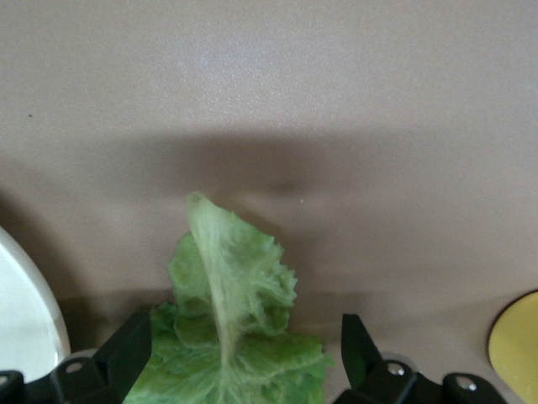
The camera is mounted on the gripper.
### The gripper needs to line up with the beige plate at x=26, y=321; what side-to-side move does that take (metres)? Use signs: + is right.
-0.110

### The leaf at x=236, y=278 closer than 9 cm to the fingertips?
yep

